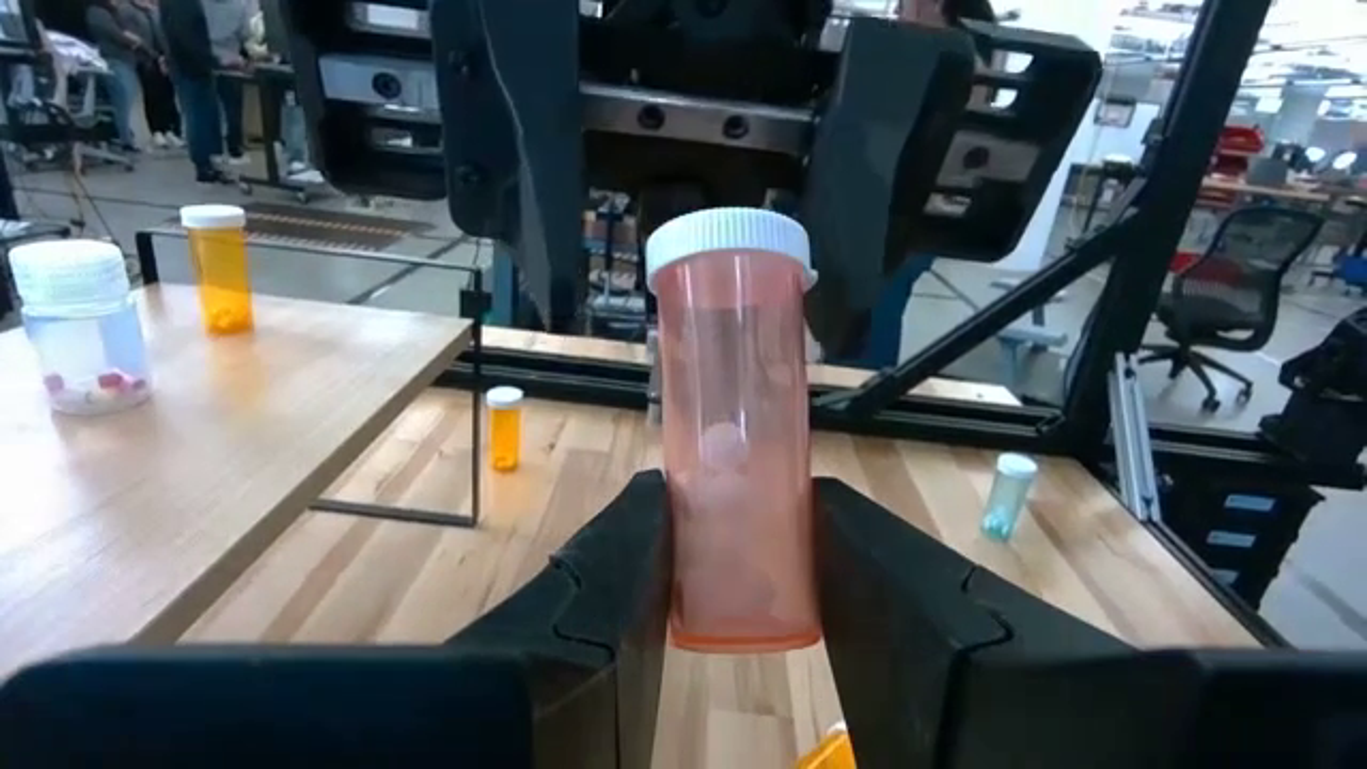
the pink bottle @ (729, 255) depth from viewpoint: 10.4 centimeters.
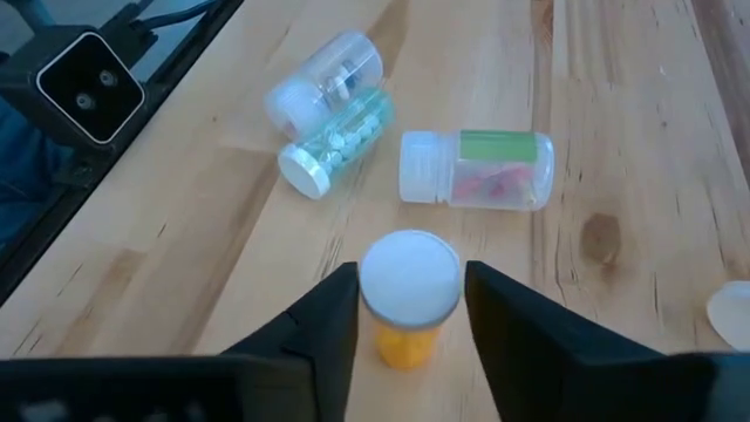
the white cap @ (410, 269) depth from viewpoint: 9.5 centimeters.
